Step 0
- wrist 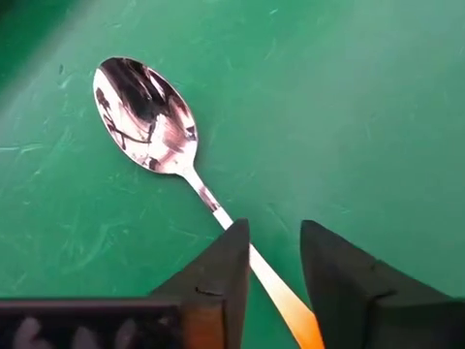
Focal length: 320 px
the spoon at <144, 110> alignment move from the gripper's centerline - 5.3 centimeters left; 3.7 centimeters up
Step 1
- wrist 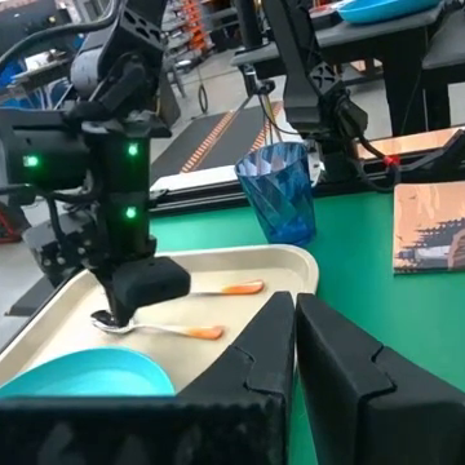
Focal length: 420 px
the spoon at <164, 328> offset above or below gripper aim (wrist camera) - 20.0 centimeters down
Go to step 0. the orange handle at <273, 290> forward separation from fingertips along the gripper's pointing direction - 0.7 centimeters
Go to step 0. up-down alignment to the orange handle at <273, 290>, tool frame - 3.1 centimeters down
